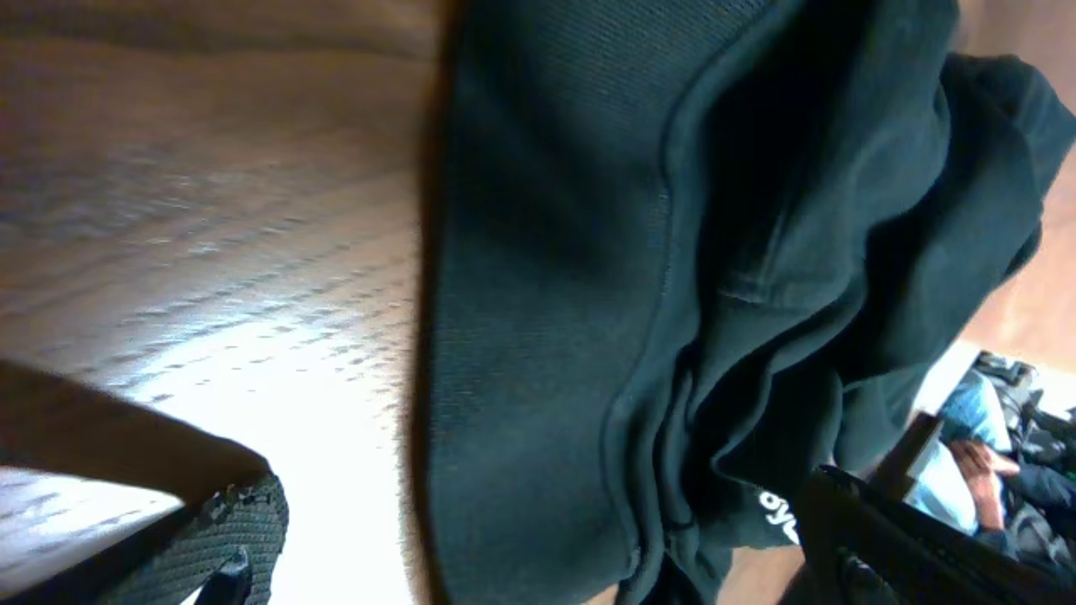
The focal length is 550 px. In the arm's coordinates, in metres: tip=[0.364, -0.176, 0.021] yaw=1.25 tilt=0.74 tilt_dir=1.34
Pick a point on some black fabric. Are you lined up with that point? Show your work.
Black fabric: at (748, 177)
Where the gripper would land if it went straight down: (449, 426)
Gap right in the picture ≈ 0.086 m
Gap up in the picture ≈ 0.045 m
Picture right, in the arm's axes = (cos(yaw), sin(yaw)) = (cos(1.25), sin(1.25)) = (0.315, 0.949)
Picture up, in the arm's axes = (-sin(yaw), cos(yaw)) = (-0.949, 0.315)
Move = gap right × picture right + gap up × picture up = 0.086 × (0.315, 0.949) + 0.045 × (-0.949, 0.315) = (-0.016, 0.096) m
New position = tip + move = (0.364, -0.176) + (-0.016, 0.096) = (0.348, -0.080) m
Length of the move = √((-0.016)² + 0.096²) = 0.097 m
Lined up (within 0.02 m)? 0.097 ≥ 0.02, so no
